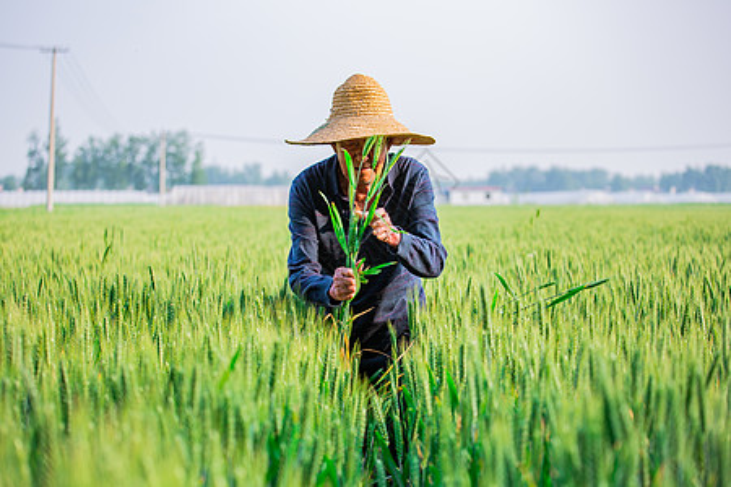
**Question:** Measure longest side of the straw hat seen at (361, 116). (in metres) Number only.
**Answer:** 0.41

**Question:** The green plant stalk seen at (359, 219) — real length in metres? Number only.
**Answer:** 0.49

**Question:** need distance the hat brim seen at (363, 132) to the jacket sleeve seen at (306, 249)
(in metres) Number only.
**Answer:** 0.43

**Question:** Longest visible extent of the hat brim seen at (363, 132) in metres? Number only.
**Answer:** 0.40

